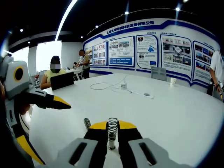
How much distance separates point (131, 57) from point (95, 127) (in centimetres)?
243.2

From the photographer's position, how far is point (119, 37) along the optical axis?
88.52 inches

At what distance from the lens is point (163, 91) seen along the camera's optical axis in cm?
46.4

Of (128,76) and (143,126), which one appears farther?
(128,76)

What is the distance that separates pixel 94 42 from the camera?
323.9 cm

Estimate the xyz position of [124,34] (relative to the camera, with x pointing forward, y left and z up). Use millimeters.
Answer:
(2101, -390, 1820)

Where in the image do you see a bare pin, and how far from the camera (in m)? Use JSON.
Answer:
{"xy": [111, 143], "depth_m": 0.115}

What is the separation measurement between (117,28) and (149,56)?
1656 mm

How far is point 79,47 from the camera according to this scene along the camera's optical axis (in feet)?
13.196

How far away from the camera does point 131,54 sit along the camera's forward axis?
217.9cm

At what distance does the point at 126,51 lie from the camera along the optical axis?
227.2 cm

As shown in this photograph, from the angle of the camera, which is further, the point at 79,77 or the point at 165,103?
the point at 79,77

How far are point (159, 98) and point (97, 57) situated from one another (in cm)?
354.4

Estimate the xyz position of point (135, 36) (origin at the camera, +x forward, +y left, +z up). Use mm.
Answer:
(1861, -708, 1601)

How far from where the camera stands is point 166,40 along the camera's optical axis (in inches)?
50.83

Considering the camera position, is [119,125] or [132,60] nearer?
[119,125]

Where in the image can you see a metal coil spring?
(112,126)

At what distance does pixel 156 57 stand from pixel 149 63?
0.962 feet

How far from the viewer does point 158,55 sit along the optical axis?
161.4 cm
